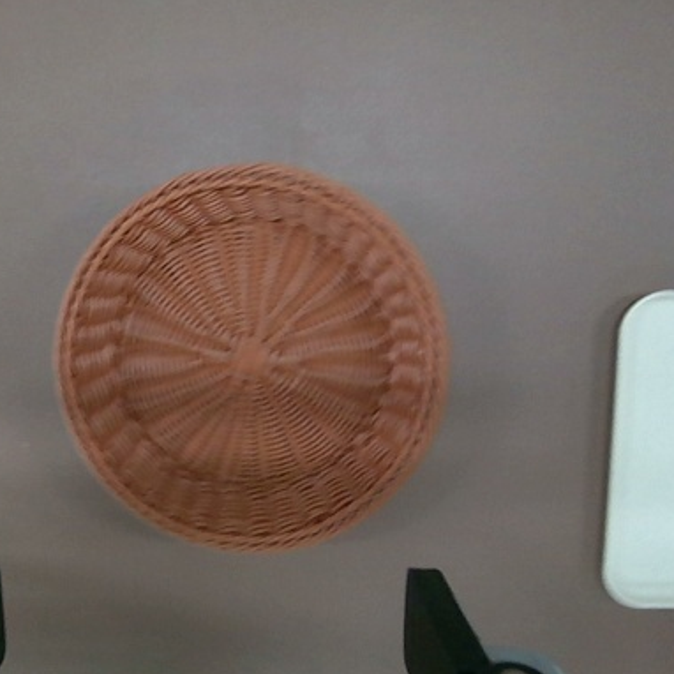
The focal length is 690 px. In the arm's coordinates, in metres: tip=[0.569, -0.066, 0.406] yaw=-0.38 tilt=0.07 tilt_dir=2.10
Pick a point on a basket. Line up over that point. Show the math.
Basket: at (251, 360)
Where the gripper would land: (271, 365)
Gap right in the picture: about -0.015 m
Gap up in the picture: about 0.004 m
Picture right, in the arm's axes = (cos(yaw), sin(yaw)) = (cos(-0.38), sin(-0.38)) = (0.929, -0.371)
Picture up, in the arm's axes = (-sin(yaw), cos(yaw)) = (0.371, 0.929)
Move = gap right * picture right + gap up * picture up = -0.015 * (0.929, -0.371) + 0.004 * (0.371, 0.929) = (-0.012, 0.009) m
New position = tip + move = (0.569, -0.066) + (-0.012, 0.009) = (0.557, -0.057) m
Length of the move = sqrt((-0.012)^2 + 0.009^2) = 0.015 m
Already lined up (within 0.02 m)? 0.015 < 0.02, so yes
